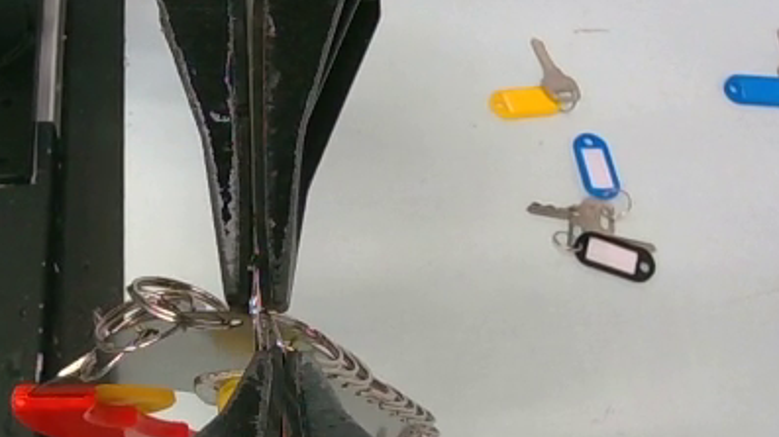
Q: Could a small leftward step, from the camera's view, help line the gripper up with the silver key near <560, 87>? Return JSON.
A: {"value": "no"}
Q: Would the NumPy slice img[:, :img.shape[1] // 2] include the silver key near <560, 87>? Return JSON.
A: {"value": "no"}
